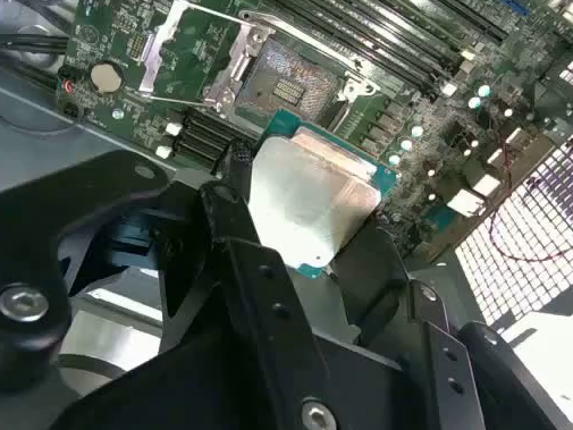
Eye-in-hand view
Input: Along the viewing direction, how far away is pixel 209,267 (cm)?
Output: 9.2 cm
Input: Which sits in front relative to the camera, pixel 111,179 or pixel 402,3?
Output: pixel 111,179
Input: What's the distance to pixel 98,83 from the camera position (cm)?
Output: 30.2 cm
